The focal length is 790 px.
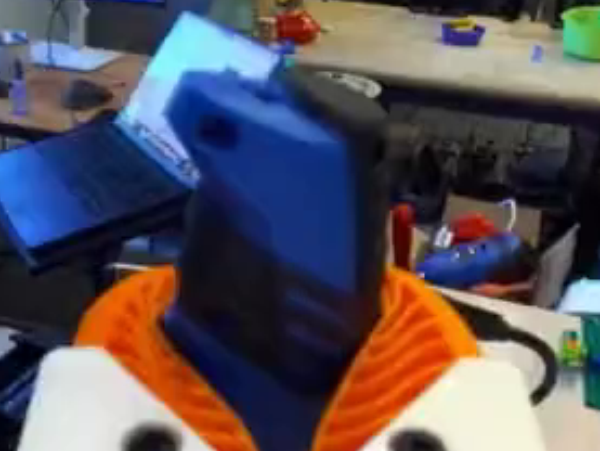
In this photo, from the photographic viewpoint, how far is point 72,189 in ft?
3.521

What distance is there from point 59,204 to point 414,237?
493mm

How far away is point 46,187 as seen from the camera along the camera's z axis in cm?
107.7

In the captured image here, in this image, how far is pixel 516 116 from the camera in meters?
2.090

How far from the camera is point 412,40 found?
2.489 metres

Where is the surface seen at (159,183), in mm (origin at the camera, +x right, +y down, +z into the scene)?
(-197, -59, 1098)

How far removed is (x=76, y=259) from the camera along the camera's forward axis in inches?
37.33

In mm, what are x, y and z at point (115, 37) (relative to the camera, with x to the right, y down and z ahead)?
(-571, -581, 2427)

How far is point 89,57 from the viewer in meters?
2.041

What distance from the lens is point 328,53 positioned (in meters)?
2.287

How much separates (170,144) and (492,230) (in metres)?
0.487

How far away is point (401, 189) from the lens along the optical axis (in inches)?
104.25

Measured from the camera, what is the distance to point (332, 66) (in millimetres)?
2170

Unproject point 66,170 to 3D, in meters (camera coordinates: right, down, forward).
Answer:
(-0.336, -0.079, 1.122)
